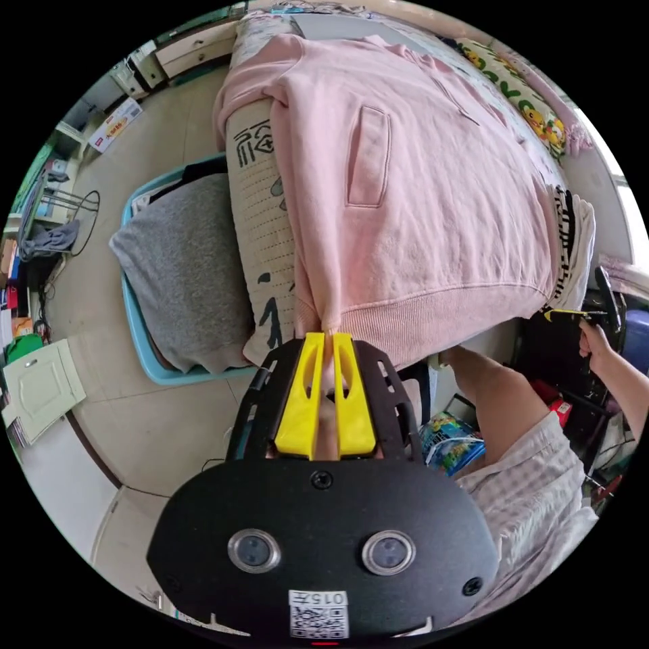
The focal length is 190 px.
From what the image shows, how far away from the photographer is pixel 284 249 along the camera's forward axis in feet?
0.650

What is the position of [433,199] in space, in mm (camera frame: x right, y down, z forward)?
(136, -167, 184)

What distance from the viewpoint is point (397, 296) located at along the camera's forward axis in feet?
0.614

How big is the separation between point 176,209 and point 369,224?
1.262ft

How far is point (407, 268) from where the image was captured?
0.603 feet

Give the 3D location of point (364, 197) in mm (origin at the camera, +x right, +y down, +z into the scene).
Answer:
(39, -135, 162)

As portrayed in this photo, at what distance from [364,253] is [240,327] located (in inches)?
11.61

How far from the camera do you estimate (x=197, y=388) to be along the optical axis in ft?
2.519

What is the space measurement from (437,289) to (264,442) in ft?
0.749

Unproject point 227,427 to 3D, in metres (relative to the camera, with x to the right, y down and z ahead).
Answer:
(-0.504, 0.490, 0.822)

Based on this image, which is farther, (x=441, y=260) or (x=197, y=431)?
(x=197, y=431)

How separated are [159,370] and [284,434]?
1.989 feet

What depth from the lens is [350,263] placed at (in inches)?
7.00

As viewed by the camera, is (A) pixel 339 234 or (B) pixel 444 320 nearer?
(A) pixel 339 234

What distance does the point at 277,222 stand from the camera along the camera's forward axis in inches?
7.47

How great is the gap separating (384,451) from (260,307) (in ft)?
0.709

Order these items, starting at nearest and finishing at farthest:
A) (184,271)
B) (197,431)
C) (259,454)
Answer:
1. (259,454)
2. (184,271)
3. (197,431)

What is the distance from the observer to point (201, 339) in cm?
36.5

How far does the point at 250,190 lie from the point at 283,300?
0.496 feet

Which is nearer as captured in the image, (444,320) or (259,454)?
(259,454)

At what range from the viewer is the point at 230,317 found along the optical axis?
1.162 feet

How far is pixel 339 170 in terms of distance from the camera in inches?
5.92

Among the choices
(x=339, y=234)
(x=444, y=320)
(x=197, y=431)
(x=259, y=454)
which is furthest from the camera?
(x=197, y=431)
